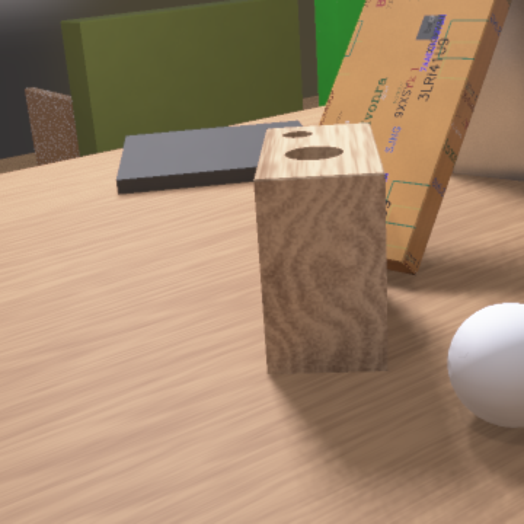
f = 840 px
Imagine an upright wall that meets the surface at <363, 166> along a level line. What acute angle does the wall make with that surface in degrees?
89
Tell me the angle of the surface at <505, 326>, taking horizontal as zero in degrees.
27
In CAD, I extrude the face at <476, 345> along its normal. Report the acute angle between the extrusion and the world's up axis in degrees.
53
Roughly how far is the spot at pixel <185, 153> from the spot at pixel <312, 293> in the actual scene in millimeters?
255
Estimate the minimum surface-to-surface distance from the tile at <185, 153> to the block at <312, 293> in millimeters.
143
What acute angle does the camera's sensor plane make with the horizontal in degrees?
69
